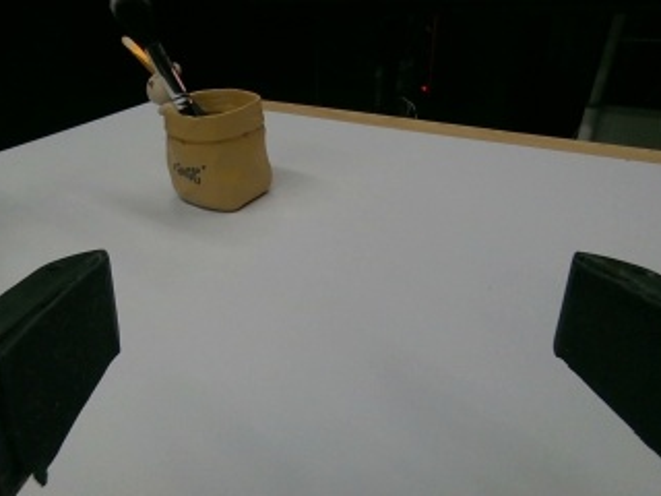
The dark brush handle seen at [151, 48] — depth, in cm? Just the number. 32.0
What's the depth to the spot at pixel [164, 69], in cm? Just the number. 31.7
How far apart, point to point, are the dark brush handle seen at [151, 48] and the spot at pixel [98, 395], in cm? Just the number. 24.8
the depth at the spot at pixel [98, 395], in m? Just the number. 0.199
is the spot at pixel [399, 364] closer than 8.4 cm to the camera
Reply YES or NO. NO
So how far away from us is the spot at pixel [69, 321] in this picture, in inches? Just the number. 2.7
